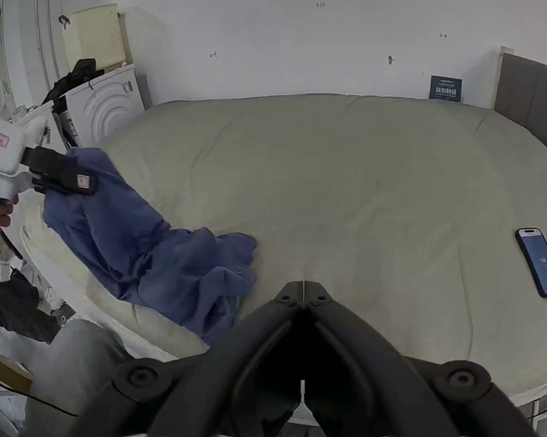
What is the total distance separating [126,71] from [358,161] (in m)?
1.53

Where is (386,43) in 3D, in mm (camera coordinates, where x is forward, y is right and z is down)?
(774, 506, -803)

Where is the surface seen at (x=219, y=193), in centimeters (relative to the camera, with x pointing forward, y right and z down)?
(49.2, -11.7, -5.0)

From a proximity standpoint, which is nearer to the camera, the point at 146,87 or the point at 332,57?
the point at 332,57

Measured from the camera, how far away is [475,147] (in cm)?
46.8

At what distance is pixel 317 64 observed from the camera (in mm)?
960

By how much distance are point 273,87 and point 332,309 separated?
4.147 feet

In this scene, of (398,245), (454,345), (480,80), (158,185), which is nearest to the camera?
(454,345)

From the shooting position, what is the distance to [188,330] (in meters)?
0.29

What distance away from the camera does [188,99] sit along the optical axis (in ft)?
4.37

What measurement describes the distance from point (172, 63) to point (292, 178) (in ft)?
4.34

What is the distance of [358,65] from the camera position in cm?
89.6

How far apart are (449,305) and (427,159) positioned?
0.38 meters

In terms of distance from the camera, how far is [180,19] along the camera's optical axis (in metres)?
0.96

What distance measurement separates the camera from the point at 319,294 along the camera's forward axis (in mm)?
98

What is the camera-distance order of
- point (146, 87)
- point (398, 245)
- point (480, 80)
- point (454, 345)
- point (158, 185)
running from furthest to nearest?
point (146, 87) > point (480, 80) > point (158, 185) > point (398, 245) > point (454, 345)

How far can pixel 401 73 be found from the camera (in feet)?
2.78

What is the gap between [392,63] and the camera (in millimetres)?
830

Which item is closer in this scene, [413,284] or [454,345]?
[454,345]

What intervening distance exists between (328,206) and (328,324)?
35.5cm

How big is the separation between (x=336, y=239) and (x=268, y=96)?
107.2 cm

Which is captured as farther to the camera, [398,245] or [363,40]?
[363,40]

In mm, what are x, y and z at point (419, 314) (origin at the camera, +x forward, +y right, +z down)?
(247, 180, 132)
